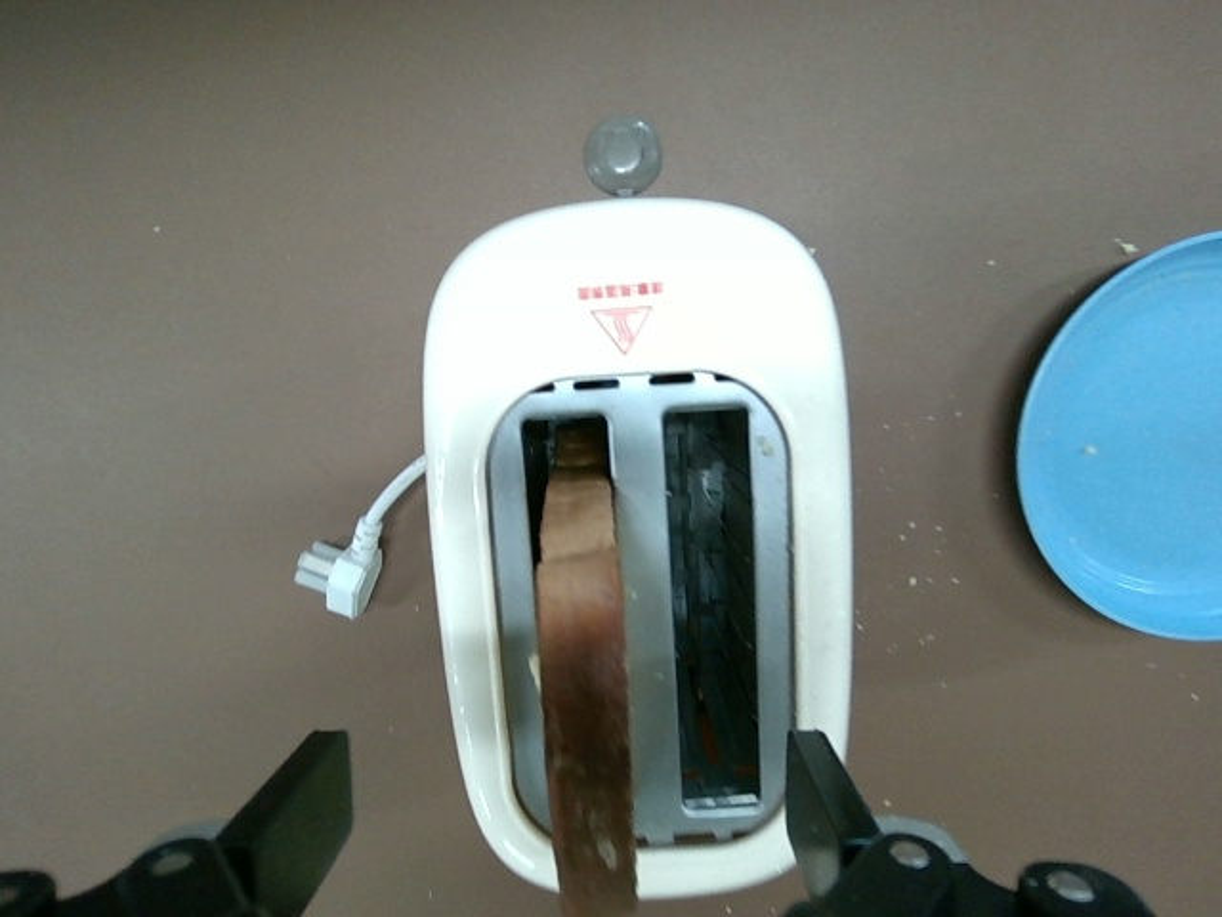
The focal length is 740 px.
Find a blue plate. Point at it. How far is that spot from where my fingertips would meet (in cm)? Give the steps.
Where the fingertips would meet: at (570, 747), depth ≈ 16.4 cm
Blue plate: at (1121, 411), depth ≈ 36.7 cm
Forward = object depth − fingertip depth = 36.7 − 16.4 = 20.3 cm
Right of the fingertips ≈ 26.2 cm
Down from the fingertips ≈ -9.0 cm
Total distance = √(forward² + right² + down²) = √(20.3² + 26.2² + (-9.0)²) = 34.3 cm
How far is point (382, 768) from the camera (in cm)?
40.4
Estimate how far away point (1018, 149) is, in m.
0.35
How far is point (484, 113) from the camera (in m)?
0.35
